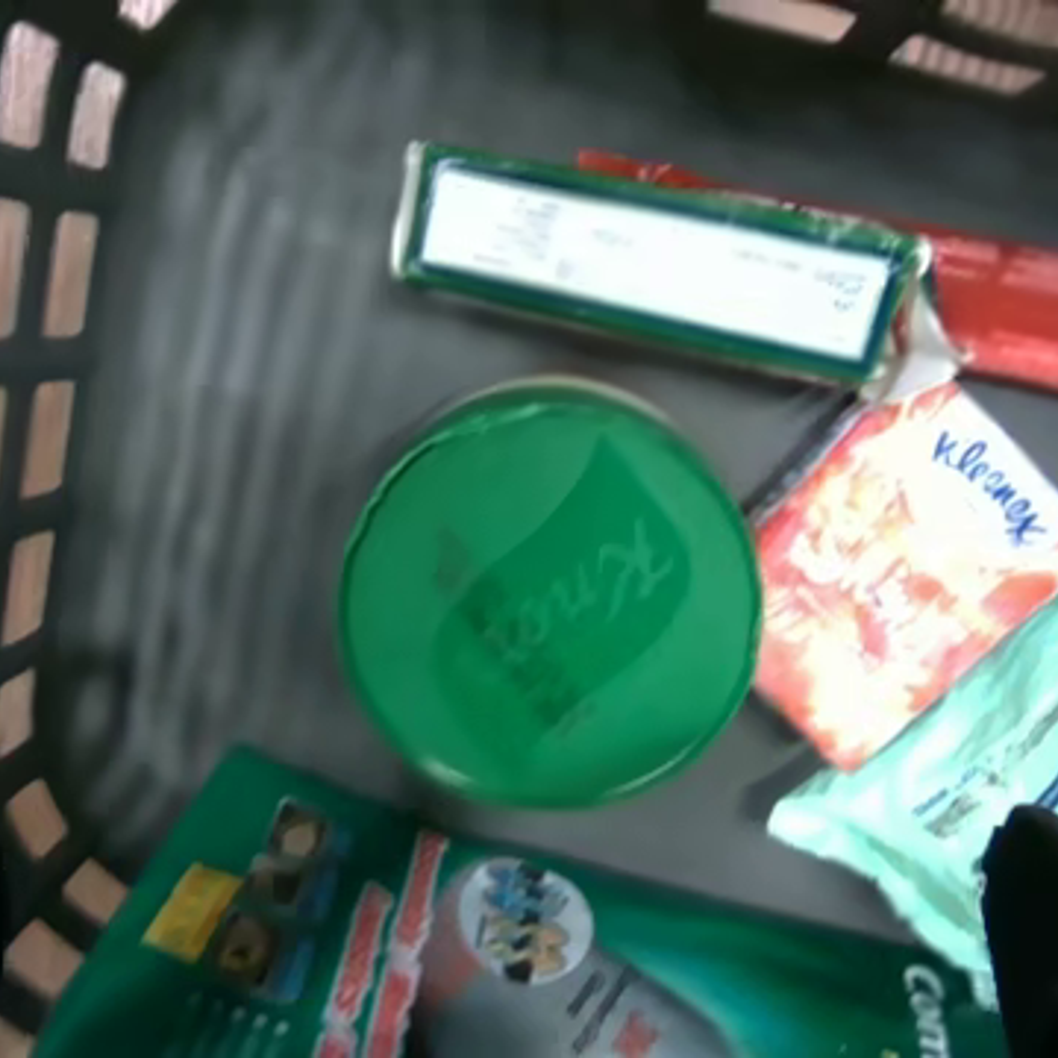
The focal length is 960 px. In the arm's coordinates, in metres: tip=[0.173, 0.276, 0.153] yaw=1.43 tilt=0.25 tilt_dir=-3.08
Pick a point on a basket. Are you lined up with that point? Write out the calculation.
Basket: at (95, 395)
Where the gripper would land: (511, 674)
Gap right in the picture ≈ -0.097 m
Gap up in the picture ≈ 0.038 m
Picture right, in the arm's axes = (cos(yaw), sin(yaw)) = (cos(1.43), sin(1.43)) = (0.140, 0.990)
Picture up, in the arm's axes = (-sin(yaw), cos(yaw)) = (-0.990, 0.140)
Move = gap right × picture right + gap up × picture up = -0.097 × (0.140, 0.990) + 0.038 × (-0.990, 0.140) = (-0.051, -0.091) m
Target = tip + move = (0.173, 0.276) + (-0.051, -0.091) = (0.122, 0.185) m
Distance to move = √((-0.051)² + (-0.091)²) = 0.104 m
Lined up (within 0.02 m)? 0.104 ≥ 0.02, so no
